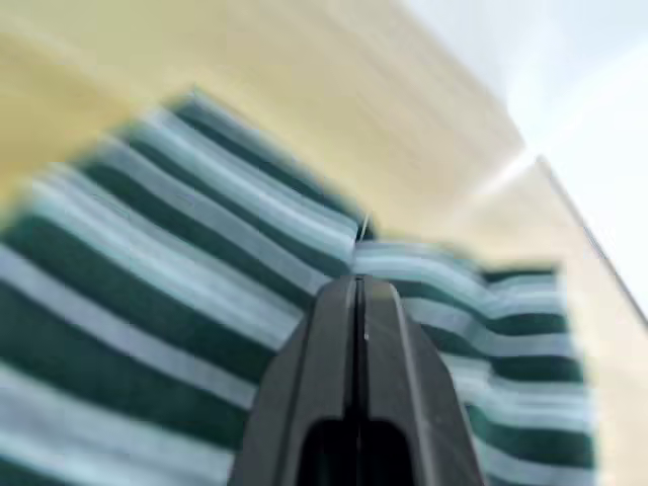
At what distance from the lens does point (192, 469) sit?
0.079 m

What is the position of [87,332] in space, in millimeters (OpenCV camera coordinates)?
(-63, 18, 79)

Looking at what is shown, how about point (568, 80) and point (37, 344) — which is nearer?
point (37, 344)

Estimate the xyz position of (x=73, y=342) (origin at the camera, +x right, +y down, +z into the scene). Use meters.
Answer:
(-0.064, 0.020, 0.077)

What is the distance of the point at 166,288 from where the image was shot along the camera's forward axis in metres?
0.095

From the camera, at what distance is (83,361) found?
2.99 inches

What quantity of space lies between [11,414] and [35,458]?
0.010 m

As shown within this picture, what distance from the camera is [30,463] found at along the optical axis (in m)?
0.060

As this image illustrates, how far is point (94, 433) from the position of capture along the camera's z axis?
0.224 feet

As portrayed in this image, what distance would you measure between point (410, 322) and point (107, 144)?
11.7cm

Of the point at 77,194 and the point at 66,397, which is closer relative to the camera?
the point at 66,397

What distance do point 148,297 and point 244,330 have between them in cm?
3.0

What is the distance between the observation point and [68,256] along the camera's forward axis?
0.279 ft

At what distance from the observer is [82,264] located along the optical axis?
8.6 centimetres

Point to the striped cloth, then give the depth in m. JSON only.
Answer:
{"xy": [152, 264], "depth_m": 0.096}

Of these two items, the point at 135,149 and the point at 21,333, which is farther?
the point at 135,149

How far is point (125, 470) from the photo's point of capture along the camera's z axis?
0.220 ft
